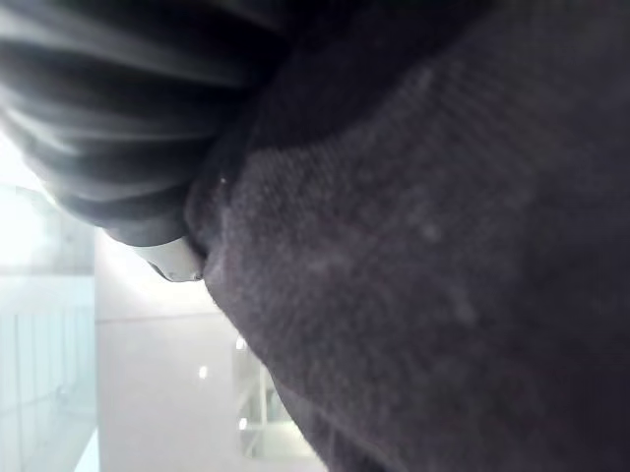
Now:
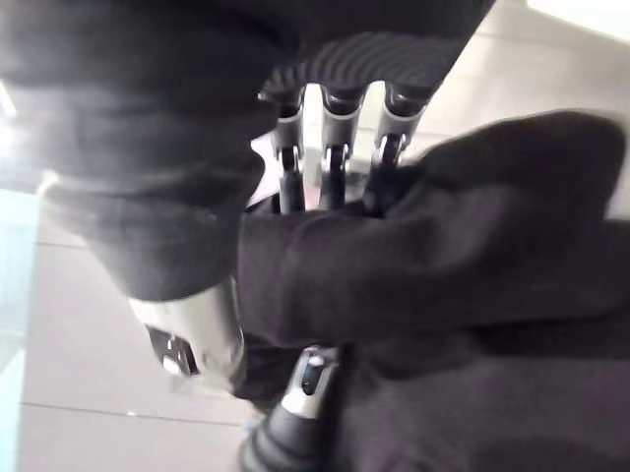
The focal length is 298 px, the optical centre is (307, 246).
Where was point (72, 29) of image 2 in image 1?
moved
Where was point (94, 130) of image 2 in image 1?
moved
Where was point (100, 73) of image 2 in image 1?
moved
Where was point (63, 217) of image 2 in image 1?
moved
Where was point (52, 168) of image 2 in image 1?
moved
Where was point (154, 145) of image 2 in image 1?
moved
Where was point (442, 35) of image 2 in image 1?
on the gripper
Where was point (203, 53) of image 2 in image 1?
on the gripper
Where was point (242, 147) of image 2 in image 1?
on the gripper
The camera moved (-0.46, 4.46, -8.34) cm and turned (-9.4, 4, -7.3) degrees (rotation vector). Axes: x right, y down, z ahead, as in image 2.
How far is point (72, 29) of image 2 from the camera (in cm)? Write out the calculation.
In image 1: it moved, so can't triangulate
Depth by eye ≈ 3.1 cm
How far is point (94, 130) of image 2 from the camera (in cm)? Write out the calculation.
In image 1: it moved, so can't triangulate
Depth by eye ≈ 4.0 cm
